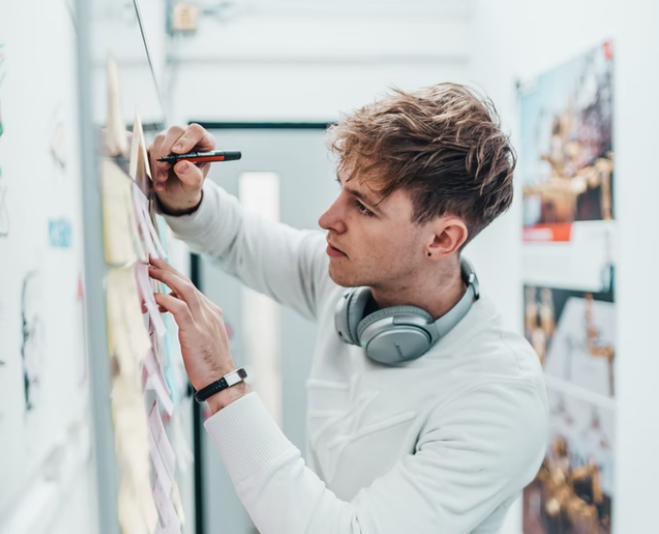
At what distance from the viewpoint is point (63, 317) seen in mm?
891

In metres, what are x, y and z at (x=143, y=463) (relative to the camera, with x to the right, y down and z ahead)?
(-0.15, 0.16, 0.50)

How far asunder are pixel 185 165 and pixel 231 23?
2.13m

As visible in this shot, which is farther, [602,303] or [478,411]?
[602,303]

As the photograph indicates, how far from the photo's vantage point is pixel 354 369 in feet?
3.49

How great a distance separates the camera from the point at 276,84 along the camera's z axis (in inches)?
107

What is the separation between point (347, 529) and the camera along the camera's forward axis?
0.76 metres

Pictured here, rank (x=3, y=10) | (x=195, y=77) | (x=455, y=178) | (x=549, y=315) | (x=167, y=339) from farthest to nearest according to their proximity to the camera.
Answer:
(x=195, y=77) → (x=549, y=315) → (x=455, y=178) → (x=167, y=339) → (x=3, y=10)

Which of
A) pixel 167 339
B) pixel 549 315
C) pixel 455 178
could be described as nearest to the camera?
pixel 167 339

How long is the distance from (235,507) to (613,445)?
169 centimetres

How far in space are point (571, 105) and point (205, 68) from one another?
156 centimetres

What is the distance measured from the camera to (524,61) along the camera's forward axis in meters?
2.39

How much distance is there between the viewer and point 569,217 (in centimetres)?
204

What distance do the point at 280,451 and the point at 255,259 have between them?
0.46 metres

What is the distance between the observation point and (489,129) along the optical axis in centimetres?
96

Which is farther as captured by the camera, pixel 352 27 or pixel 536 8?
pixel 352 27

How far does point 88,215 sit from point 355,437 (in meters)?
0.67

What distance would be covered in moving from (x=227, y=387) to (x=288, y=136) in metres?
2.20

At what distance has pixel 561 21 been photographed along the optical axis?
83.4 inches

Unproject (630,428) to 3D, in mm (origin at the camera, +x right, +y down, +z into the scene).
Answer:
(863, 462, 1729)

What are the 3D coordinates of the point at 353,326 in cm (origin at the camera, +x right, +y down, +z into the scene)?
(4, 10, 101)

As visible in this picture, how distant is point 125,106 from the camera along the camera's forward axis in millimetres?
483

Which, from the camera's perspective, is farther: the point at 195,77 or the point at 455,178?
the point at 195,77
